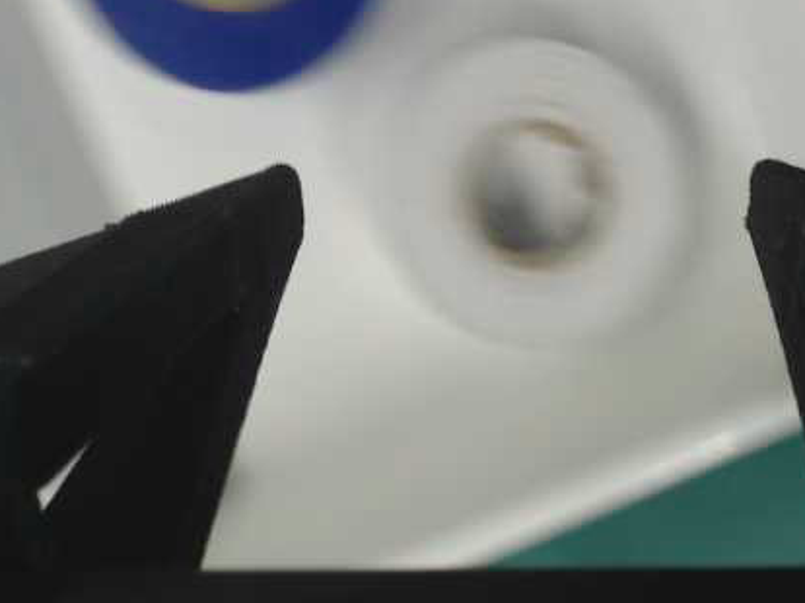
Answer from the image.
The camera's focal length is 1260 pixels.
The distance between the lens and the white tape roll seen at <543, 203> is 31.2 centimetres.
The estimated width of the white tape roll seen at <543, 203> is 7.2 centimetres.
